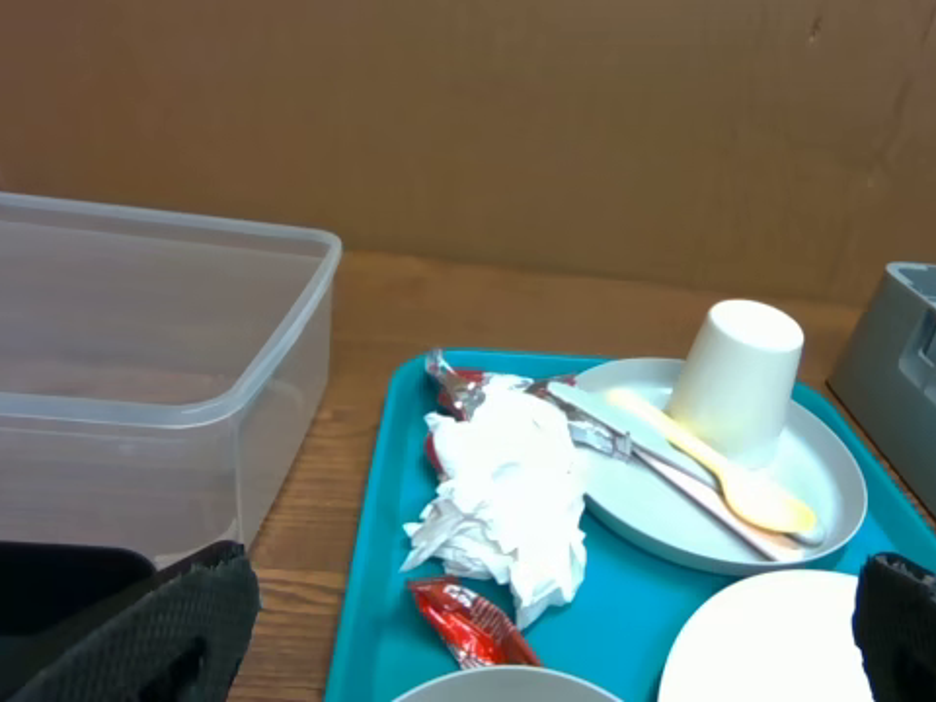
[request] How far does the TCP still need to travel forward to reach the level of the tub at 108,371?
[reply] 27.6 centimeters
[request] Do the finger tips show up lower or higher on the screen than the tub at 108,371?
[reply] lower
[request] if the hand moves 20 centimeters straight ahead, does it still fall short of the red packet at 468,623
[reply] no
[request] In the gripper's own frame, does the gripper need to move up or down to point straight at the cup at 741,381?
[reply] down
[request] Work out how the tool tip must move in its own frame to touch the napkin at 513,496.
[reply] 1.9 centimeters to the left / 11.1 centimeters down / 15.6 centimeters forward
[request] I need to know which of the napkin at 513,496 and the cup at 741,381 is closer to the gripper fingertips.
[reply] the napkin
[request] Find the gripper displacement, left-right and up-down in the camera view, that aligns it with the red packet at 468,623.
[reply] 3.5 centimeters to the left / 14.0 centimeters down
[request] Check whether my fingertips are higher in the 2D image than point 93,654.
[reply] yes
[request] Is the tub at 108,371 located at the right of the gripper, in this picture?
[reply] no
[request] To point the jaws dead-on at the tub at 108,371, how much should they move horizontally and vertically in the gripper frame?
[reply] 28.1 centimeters to the left / 11.1 centimeters down
